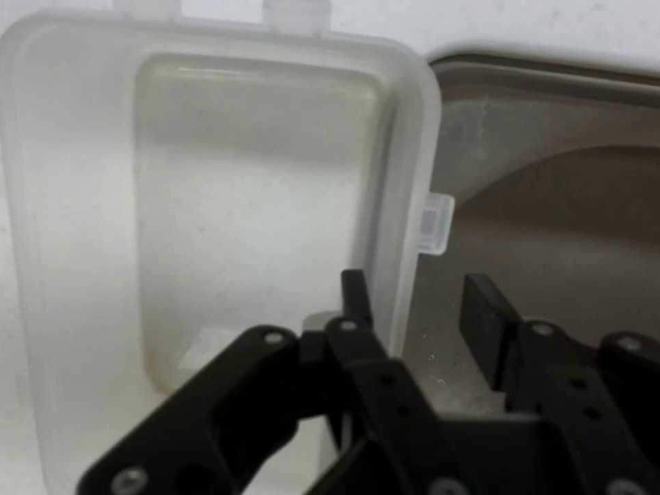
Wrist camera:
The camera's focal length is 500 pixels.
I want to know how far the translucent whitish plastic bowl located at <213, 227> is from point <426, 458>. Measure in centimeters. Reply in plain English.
About 17.7 centimeters.
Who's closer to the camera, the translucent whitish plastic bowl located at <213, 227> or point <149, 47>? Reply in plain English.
It's point <149, 47>.
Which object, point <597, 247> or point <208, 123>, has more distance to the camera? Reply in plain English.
The more distant is point <597, 247>.
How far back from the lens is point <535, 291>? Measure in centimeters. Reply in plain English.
44.2 centimeters, roughly.
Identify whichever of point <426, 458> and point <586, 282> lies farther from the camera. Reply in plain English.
Looks like point <586, 282>.
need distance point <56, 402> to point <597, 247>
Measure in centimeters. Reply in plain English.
That's roughly 41.0 centimeters.
